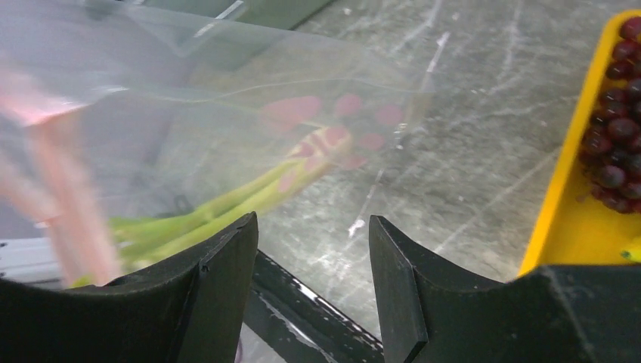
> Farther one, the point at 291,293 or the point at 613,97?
point at 291,293
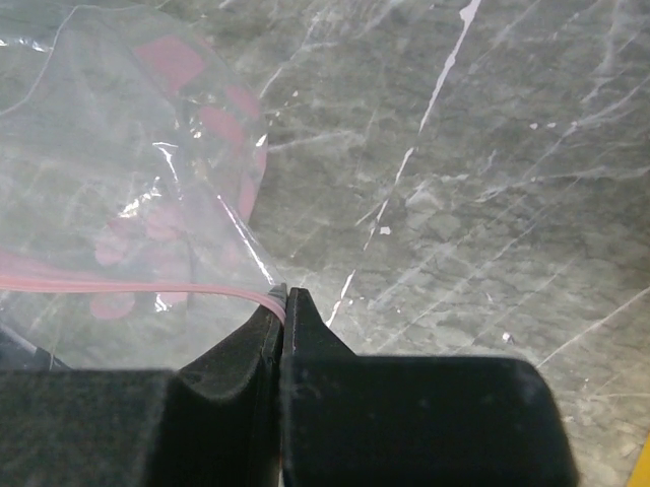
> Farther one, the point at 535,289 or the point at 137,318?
point at 137,318
